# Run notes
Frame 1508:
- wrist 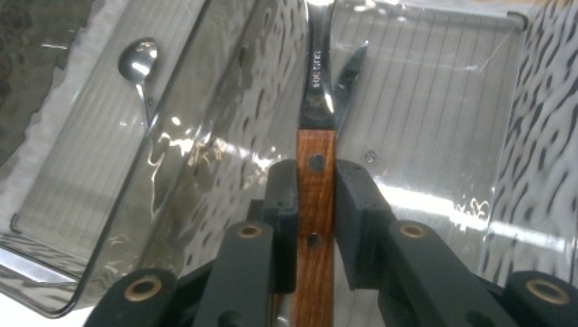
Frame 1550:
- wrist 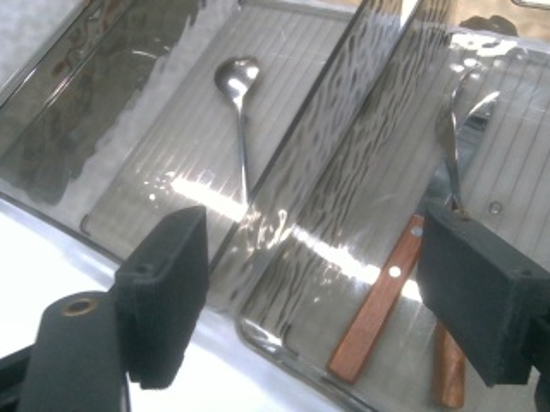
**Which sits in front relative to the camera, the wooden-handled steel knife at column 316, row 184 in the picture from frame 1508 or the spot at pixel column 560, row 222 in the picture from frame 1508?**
the wooden-handled steel knife at column 316, row 184 in the picture from frame 1508

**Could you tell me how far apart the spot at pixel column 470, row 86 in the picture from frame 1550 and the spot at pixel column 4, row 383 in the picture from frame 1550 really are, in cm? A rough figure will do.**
approx. 28 cm

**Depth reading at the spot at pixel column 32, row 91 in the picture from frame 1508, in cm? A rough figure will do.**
approx. 25 cm

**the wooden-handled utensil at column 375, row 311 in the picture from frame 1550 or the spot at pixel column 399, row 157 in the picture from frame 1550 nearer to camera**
the wooden-handled utensil at column 375, row 311 in the picture from frame 1550

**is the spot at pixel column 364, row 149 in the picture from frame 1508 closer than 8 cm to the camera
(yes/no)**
no

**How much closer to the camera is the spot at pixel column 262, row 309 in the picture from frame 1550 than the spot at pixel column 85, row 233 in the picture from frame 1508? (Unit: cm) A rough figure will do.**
6 cm

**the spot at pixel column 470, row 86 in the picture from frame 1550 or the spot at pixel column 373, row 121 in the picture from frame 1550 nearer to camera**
the spot at pixel column 373, row 121 in the picture from frame 1550

